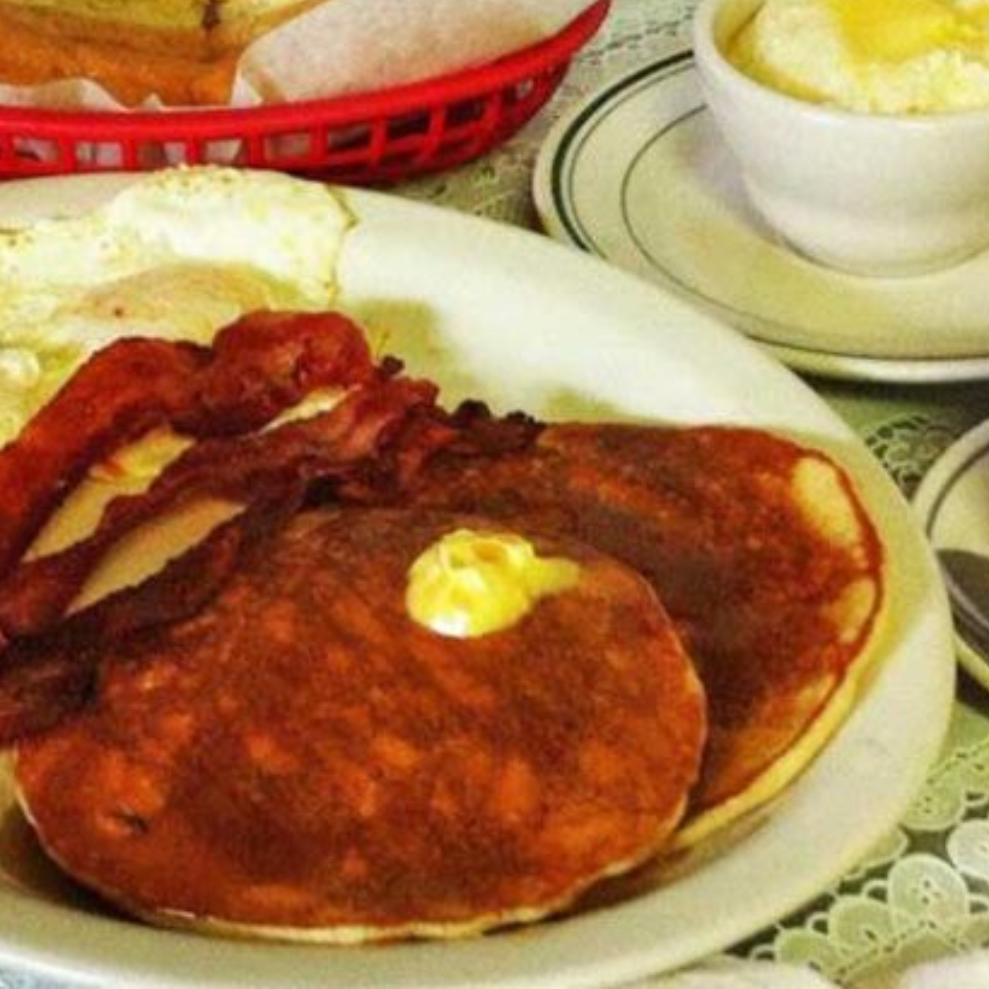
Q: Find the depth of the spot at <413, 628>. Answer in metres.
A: It's about 0.583 m away.
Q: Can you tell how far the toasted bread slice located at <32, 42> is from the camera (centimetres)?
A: About 77.1 cm.
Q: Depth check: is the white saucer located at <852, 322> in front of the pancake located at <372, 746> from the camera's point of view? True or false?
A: false
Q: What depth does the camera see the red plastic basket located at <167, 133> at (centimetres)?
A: About 72.8 cm.
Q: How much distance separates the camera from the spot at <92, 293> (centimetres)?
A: Close to 68.9 cm.
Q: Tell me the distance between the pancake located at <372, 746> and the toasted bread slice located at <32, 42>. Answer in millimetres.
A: Close to 273 mm.
